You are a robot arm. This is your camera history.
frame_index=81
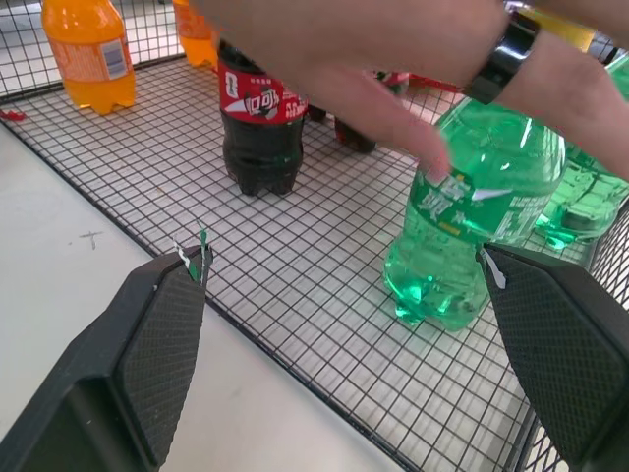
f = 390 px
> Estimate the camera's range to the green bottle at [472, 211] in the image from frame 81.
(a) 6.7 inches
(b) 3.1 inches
a
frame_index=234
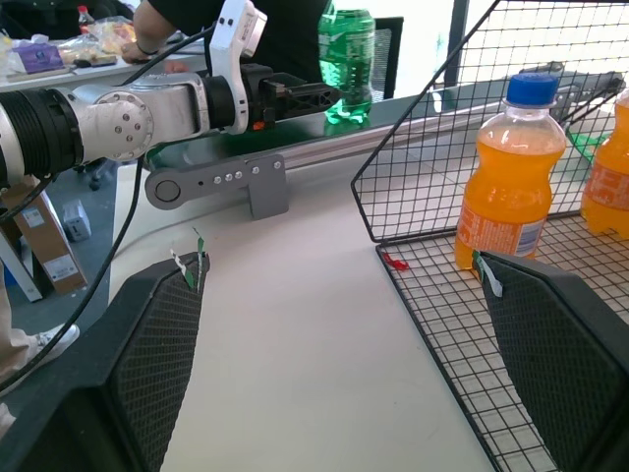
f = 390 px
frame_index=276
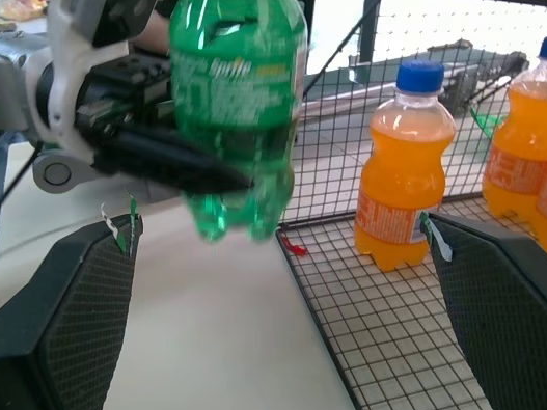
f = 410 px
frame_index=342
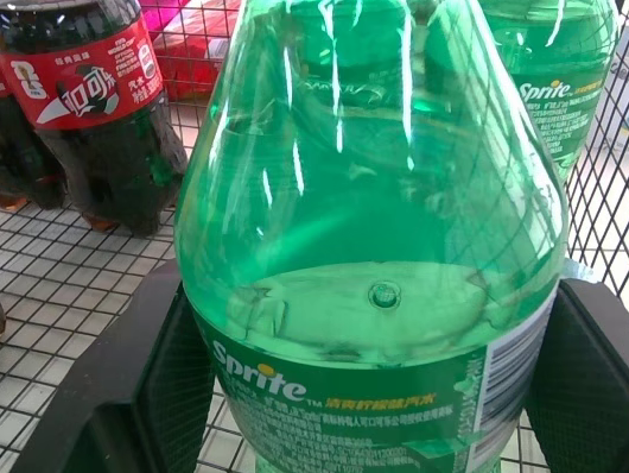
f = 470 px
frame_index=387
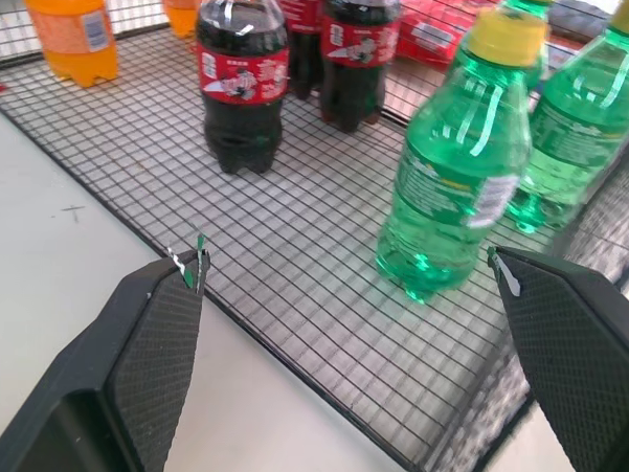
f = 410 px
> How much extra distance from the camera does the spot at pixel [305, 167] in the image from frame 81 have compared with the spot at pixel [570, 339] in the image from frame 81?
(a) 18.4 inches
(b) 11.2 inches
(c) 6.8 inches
b
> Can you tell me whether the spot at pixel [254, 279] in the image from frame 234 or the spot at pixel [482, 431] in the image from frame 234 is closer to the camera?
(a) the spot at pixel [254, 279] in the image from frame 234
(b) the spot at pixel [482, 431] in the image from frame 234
b
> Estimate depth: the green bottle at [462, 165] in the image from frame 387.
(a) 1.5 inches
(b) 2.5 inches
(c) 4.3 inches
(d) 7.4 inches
d
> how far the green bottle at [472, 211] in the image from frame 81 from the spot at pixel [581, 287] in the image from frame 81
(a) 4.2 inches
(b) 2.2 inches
a
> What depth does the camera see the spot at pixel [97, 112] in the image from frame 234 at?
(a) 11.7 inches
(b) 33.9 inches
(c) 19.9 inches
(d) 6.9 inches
a
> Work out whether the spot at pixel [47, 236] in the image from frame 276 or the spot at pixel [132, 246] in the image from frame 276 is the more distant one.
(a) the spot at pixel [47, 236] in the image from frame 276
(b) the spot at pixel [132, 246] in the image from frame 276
a
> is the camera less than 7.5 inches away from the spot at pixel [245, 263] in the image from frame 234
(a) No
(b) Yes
a
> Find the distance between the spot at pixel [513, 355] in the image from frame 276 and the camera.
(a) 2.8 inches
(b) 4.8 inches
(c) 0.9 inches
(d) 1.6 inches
a
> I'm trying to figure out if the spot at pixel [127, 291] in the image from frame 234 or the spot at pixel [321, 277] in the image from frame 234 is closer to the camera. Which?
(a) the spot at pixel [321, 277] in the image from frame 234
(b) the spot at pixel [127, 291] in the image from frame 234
b
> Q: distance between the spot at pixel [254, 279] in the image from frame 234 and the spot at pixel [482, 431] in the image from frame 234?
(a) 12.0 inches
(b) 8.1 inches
b
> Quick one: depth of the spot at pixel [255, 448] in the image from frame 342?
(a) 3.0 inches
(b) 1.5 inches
a
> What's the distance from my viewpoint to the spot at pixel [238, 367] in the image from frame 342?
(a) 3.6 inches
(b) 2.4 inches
b
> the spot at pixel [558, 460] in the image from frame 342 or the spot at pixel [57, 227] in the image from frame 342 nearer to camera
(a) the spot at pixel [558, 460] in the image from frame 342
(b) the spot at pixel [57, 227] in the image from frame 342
a
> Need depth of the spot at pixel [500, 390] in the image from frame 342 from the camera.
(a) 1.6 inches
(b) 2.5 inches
b
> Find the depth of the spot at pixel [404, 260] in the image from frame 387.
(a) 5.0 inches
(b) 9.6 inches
b
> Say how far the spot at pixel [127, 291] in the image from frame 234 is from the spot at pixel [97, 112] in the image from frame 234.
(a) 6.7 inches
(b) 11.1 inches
b
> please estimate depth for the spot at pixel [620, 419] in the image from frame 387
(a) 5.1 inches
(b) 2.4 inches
b
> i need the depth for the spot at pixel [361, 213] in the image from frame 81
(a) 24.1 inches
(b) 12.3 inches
b
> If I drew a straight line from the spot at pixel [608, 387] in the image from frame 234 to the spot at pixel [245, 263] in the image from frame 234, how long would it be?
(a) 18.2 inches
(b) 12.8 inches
b
